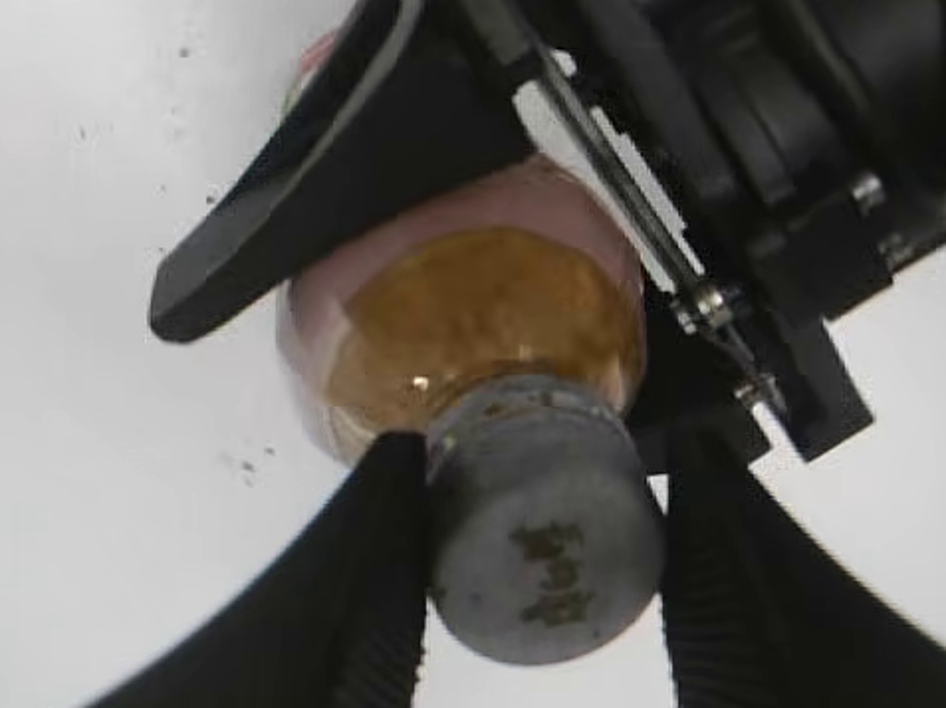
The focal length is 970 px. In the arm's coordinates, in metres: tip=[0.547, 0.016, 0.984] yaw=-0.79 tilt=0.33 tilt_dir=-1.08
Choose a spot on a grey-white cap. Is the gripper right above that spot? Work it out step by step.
Grey-white cap: pixel (540, 548)
Where the gripper would land: (550, 511)
Offset right in the picture ~ -0.006 m
Offset up in the picture ~ 0.006 m (measured parallel to the ground, though from here the point appears below the landing spot)
Picture right, in the arm's axes = (cos(yaw), sin(yaw)) = (cos(-0.79), sin(-0.79)) = (0.704, -0.710)
Picture up, in the arm's axes = (-sin(yaw), cos(yaw)) = (0.710, 0.704)
Move = offset right * picture right + offset up * picture up = -0.006 * (0.704, -0.710) + 0.006 * (0.710, 0.704) = (0.000, 0.008) m
Goal = tip + move = (0.547, 0.016) + (0.000, 0.008) = (0.547, 0.024) m
Length of the move = sqrt(0.000**2 + 0.008**2) = 0.008 m
Lined up (within 0.02 m)? 0.008 < 0.02, so yes
